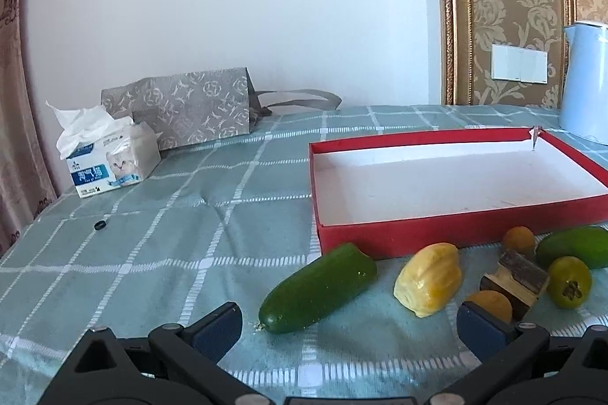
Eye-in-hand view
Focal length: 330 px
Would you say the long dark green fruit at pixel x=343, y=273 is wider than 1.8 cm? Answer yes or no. yes
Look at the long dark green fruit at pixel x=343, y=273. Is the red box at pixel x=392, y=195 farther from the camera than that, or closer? farther
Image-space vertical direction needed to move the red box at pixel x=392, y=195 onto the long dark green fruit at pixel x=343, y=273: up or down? down
